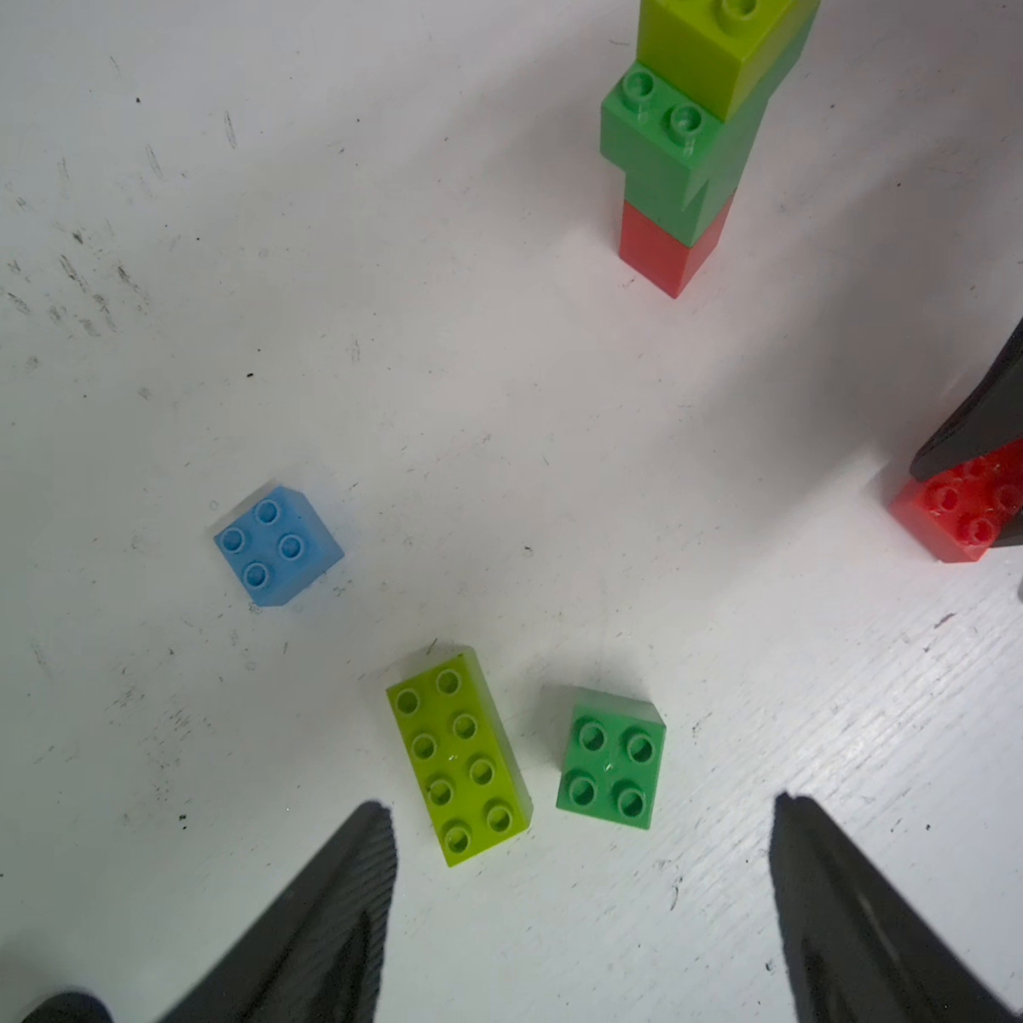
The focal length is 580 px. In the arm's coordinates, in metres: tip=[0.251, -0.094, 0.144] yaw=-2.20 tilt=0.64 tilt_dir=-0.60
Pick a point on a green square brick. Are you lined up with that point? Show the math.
Green square brick: pixel (612, 763)
Spot straight below the gripper: (600, 717)
Gap right in the picture ≈ 0.004 m
Gap up in the picture ≈ -0.014 m
Picture right, in the arm's axes = (cos(yaw), sin(yaw)) = (cos(-2.20), sin(-2.20)) = (-0.589, -0.808)
Picture up, in the arm's axes = (-sin(yaw), cos(yaw)) = (0.808, -0.589)
Move = gap right * picture right + gap up * picture up = 0.004 * (-0.589, -0.808) + (-0.014) * (0.808, -0.589) = (-0.014, 0.005) m
Target = tip + move = (0.251, -0.094) + (-0.014, 0.005) = (0.237, -0.089) m
Distance to move = sqrt((-0.014)^2 + 0.005^2) = 0.015 m
Lined up (within 0.02 m)? 0.015 < 0.02, so yes
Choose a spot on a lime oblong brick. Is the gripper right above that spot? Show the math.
Lime oblong brick: pixel (459, 756)
Spot straight below the gripper: (600, 717)
Gap right in the picture ≈ -0.052 m
Gap up in the picture ≈ -0.015 m
Picture right, in the arm's axes = (cos(yaw), sin(yaw)) = (cos(-2.20), sin(-2.20)) = (-0.589, -0.808)
Picture up, in the arm's axes = (-sin(yaw), cos(yaw)) = (0.808, -0.589)
Move = gap right * picture right + gap up * picture up = -0.052 * (-0.589, -0.808) + (-0.015) * (0.808, -0.589) = (0.019, 0.051) m
Target = tip + move = (0.251, -0.094) + (0.019, 0.051) = (0.270, -0.043) m
Distance to move = sqrt(0.019^2 + 0.051^2) = 0.054 m
Lined up (within 0.02 m)? 0.054 >= 0.02, so no
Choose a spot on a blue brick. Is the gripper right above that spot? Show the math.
Blue brick: pixel (275, 544)
Spot straight below the gripper: (600, 717)
Gap right in the picture ≈ -0.124 m
Gap up in the picture ≈ 0.057 m
Picture right, in the arm's axes = (cos(yaw), sin(yaw)) = (cos(-2.20), sin(-2.20)) = (-0.589, -0.808)
Picture up, in the arm's axes = (-sin(yaw), cos(yaw)) = (0.808, -0.589)
Move = gap right * picture right + gap up * picture up = -0.124 * (-0.589, -0.808) + 0.057 * (0.808, -0.589) = (0.119, 0.067) m
Target = tip + move = (0.251, -0.094) + (0.119, 0.067) = (0.370, -0.027) m
Distance to move = sqrt(0.119^2 + 0.067^2) = 0.137 m
Lined up (within 0.02 m)? 0.137 >= 0.02, so no
